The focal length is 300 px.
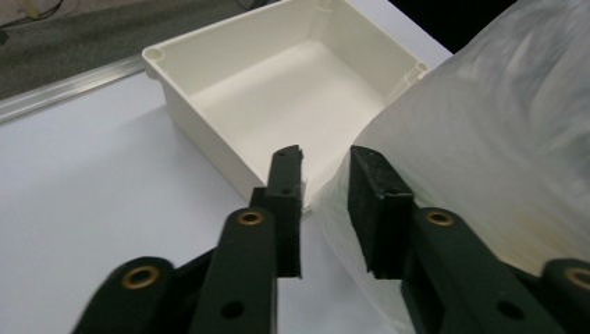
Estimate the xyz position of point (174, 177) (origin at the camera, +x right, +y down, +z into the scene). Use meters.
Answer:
(-0.126, 0.011, 0.316)

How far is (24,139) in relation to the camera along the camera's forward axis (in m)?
0.294

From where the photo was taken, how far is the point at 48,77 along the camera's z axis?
1.087 metres

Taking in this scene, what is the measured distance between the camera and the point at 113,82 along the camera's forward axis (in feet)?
1.148

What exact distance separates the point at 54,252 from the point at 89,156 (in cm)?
9.6

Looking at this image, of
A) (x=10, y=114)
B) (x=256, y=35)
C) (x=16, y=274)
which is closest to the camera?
(x=16, y=274)

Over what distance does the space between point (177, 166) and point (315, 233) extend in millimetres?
165

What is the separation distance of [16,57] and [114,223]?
1257 millimetres

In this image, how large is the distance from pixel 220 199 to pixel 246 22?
210mm

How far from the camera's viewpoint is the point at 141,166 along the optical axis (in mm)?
313

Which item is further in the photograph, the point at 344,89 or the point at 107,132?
the point at 344,89

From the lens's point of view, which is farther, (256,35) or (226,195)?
(256,35)

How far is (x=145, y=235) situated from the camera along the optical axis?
0.927ft

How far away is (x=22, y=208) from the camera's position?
0.872ft

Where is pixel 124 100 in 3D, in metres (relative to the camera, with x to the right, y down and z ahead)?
(-0.195, -0.076, 0.343)

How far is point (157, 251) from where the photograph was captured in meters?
0.280

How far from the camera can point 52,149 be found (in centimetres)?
29.6

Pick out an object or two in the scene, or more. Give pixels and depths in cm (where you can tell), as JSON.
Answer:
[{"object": "plastic bag", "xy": [501, 125]}, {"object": "empty white box", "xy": [209, 139], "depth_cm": 28.9}]
